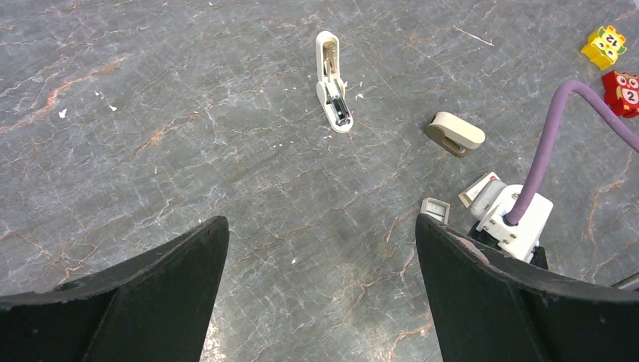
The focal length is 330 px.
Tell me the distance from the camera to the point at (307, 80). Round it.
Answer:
41cm, roughly.
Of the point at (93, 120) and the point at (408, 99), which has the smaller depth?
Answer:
It looks like the point at (93, 120) is nearer.
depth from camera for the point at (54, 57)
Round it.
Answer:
Estimated at 35cm.
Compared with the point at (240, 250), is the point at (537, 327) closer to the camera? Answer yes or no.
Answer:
yes
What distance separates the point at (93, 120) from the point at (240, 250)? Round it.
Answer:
Best guess: 21cm.
